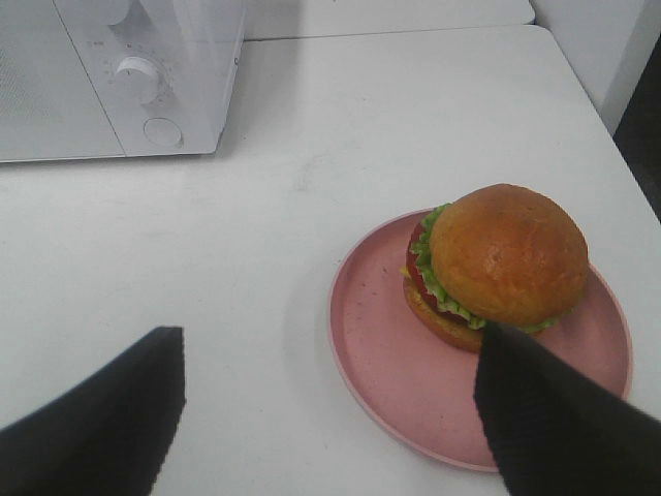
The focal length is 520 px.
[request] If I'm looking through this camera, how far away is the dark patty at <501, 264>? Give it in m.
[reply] 0.315 m.
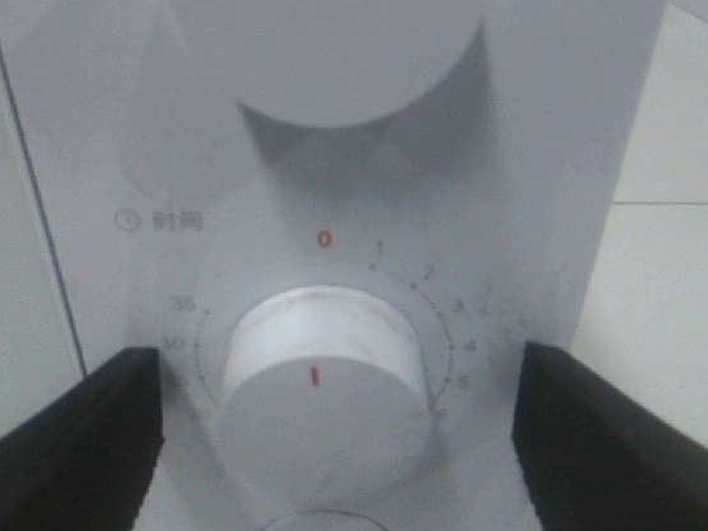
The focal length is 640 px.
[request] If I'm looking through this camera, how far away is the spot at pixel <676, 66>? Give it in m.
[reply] 0.653 m.
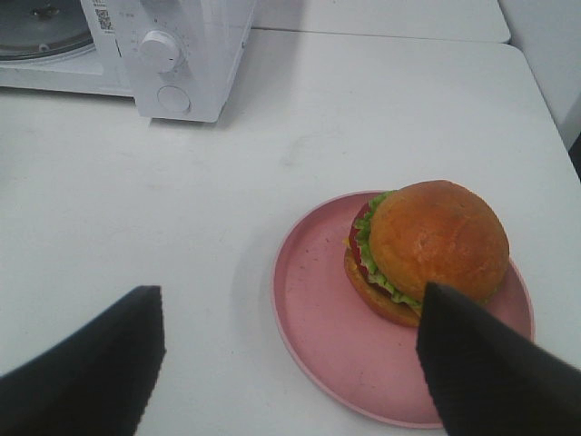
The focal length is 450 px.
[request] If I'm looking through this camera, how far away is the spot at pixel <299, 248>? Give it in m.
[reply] 0.409 m.
